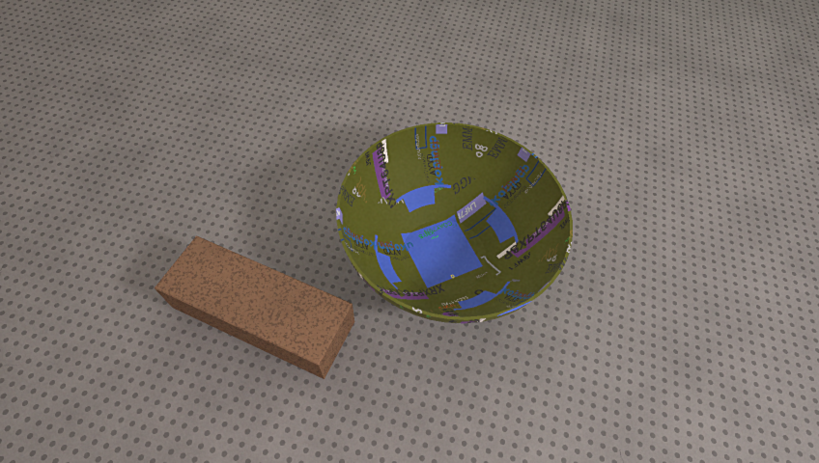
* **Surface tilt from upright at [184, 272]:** 90 deg
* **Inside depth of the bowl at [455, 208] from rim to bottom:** 3 inches
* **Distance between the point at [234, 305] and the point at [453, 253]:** 7 inches
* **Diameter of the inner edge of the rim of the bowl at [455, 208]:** 6 inches
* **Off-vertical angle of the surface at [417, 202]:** 44 deg
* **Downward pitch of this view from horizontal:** 58 deg
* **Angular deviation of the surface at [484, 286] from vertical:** 47 deg
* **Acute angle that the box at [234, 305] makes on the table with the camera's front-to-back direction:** 71 deg
